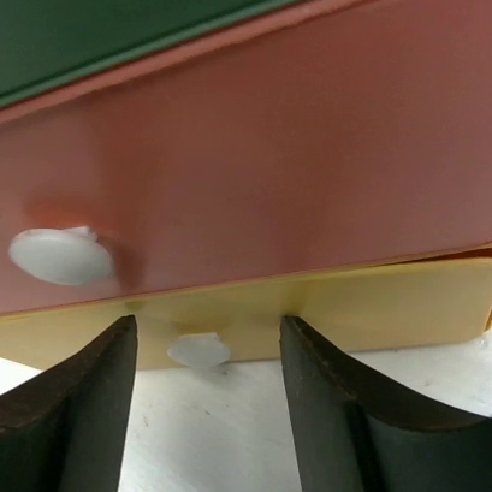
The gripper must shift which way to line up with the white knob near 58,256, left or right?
Left.
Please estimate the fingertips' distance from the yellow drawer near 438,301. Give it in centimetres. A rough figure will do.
7 cm.
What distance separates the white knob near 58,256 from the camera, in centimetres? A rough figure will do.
10 cm.
